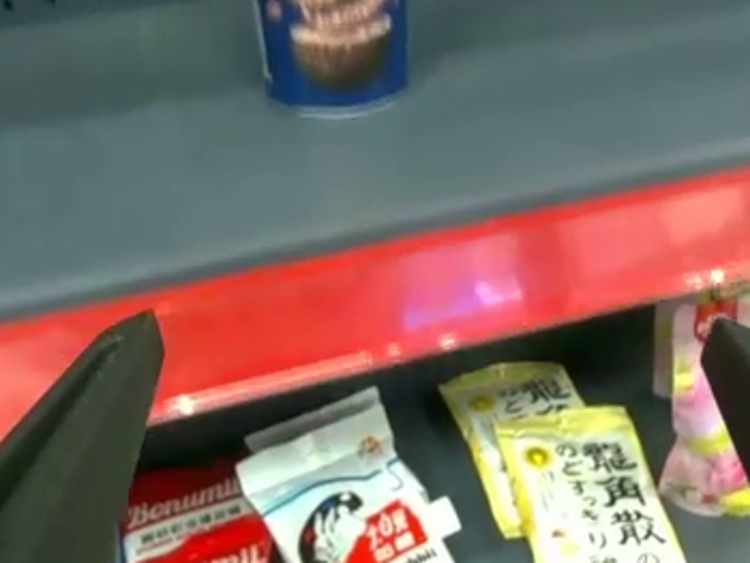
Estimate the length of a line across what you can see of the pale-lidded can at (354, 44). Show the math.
True span ≈ 6.0 cm
Opposite edges: (262, 44), (406, 44)
Span in pixels = 406 - 262 = 144 px
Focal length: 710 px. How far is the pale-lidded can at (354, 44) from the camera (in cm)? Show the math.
Depth = focal length · true span / span in pixels = 710 · 6.0 / 144 = 29.6 cm
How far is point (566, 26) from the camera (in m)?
0.367
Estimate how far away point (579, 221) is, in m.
0.244
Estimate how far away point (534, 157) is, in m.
0.264
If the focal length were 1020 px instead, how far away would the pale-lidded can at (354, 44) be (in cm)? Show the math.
Depth = focal length · true span / span in pixels = 1020 · 6.0 / 144 = 42.5 cm
